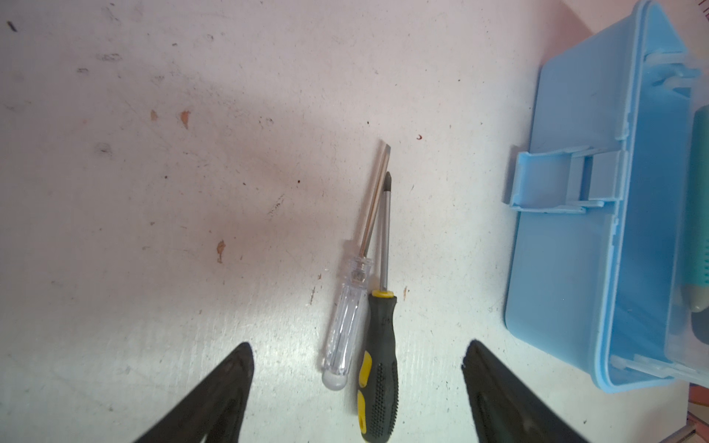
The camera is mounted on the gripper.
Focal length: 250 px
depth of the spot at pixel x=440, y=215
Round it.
0.19 metres from the camera.
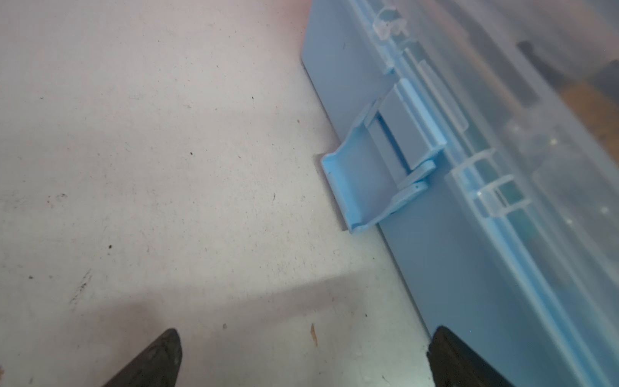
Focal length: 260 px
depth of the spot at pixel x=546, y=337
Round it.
0.08 metres from the camera.
